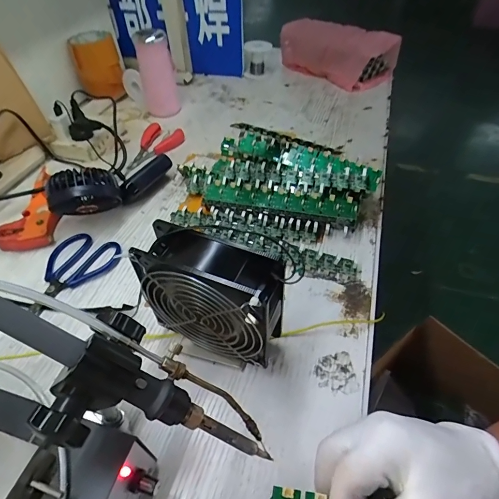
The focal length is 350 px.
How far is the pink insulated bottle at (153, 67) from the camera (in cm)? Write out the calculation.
Endpoints: (147, 28), (165, 117)
Real size ≈ 17.6 cm
Size in pixels = √((165 - 147)² + (117 - 28)²) = 91 px
Depth = focal length · real size / size in pixels = 350 · 17.6 / 91 = 67.7 cm
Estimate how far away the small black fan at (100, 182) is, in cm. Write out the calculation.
Endpoints: (45, 187), (171, 166)
Real size ≈ 17.8 cm
Size in pixels = √((171 - 45)² + (187 - 166)²) = 128 px
Depth = focal length · real size / size in pixels = 350 · 17.8 / 128 = 48.7 cm
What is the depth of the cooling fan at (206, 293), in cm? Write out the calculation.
Endpoints: (128, 257), (282, 314)
Real size ≈ 14.5 cm
Size in pixels = √((282 - 128)² + (314 - 257)²) = 164 px
Depth = focal length · real size / size in pixels = 350 · 14.5 / 164 = 30.9 cm
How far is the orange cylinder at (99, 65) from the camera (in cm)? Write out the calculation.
Endpoints: (94, 30), (116, 99)
Real size ≈ 14.9 cm
Size in pixels = √((116 - 94)² + (99 - 30)²) = 72 px
Depth = focal length · real size / size in pixels = 350 · 14.9 / 72 = 72.4 cm
